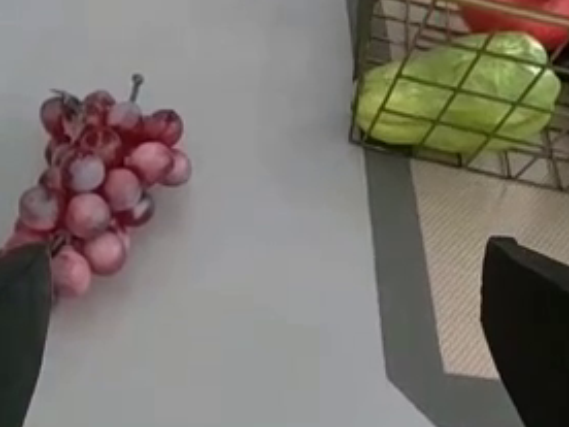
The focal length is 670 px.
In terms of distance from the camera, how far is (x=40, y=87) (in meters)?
0.35

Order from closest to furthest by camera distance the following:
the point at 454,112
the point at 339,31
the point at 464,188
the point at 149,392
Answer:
the point at 149,392
the point at 454,112
the point at 464,188
the point at 339,31

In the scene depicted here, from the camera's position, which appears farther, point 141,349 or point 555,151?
point 555,151

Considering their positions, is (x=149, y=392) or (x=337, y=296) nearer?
(x=149, y=392)

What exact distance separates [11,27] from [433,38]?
27.1cm

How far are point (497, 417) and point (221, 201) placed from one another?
154 millimetres

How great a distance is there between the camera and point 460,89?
316 mm

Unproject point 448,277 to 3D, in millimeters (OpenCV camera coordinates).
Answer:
(77, 30, 333)

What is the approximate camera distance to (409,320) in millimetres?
313

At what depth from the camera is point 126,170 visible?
0.28 meters

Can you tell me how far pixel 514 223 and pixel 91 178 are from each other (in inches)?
8.60

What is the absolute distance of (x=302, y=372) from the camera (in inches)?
11.29

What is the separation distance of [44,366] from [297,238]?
0.424 ft

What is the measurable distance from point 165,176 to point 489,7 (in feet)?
0.50

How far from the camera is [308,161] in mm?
359

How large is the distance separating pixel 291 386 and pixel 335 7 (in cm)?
27.0

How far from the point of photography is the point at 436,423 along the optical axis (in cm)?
28.6

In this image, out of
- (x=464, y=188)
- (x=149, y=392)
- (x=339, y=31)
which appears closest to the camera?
(x=149, y=392)

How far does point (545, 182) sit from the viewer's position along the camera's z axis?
1.264 feet

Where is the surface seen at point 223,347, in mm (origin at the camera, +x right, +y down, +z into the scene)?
(-26, 56, 286)

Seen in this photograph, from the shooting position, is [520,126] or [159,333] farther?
[520,126]

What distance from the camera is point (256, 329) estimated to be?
0.967ft

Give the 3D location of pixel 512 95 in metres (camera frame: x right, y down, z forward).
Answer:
(0.106, -0.055, 0.323)
